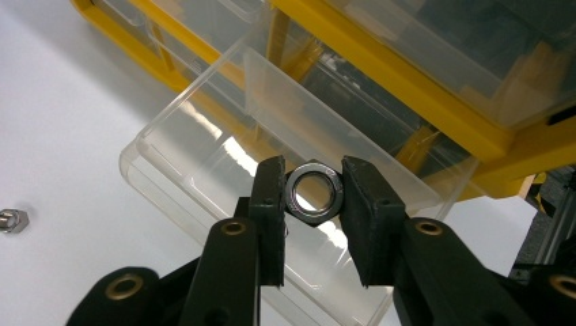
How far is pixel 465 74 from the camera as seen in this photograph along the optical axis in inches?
4.37

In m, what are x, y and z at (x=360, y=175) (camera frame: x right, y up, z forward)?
(0.022, -0.004, 0.090)

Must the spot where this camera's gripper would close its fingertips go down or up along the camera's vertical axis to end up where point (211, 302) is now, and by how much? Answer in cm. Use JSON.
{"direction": "down", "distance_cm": 1.7}

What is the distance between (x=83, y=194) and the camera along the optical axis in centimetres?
29.0

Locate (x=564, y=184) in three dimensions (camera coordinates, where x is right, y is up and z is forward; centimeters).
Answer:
(96.3, -7.4, 101.9)

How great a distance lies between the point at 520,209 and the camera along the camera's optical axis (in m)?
0.353

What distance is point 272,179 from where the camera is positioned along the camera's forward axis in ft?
0.298

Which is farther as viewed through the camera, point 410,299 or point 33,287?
point 33,287

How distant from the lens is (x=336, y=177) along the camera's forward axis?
0.335 feet

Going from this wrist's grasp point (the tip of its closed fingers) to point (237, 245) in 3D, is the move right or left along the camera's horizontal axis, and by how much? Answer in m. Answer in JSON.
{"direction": "left", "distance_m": 0.020}

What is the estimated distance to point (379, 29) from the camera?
0.119m

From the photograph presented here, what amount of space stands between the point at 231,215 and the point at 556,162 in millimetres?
264

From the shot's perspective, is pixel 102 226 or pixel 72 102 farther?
pixel 72 102

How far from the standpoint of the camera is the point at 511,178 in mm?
115

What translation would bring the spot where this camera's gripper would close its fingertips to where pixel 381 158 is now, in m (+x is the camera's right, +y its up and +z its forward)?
(0.033, 0.009, 0.020)

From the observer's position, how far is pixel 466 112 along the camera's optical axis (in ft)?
0.395

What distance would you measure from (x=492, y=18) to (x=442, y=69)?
0.081 feet

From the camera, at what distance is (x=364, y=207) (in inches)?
3.13

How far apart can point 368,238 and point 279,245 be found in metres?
0.023

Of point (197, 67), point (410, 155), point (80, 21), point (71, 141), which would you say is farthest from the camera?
point (80, 21)

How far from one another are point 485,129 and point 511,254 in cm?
30.3

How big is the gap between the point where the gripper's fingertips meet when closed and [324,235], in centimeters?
21.3

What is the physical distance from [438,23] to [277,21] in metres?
0.076

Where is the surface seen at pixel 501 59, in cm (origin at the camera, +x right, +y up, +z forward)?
(7.3, 3.5, 10.0)

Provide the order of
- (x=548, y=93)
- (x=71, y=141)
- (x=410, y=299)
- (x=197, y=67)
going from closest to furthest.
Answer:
(x=410, y=299) < (x=548, y=93) < (x=197, y=67) < (x=71, y=141)

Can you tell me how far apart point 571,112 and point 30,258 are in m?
0.387
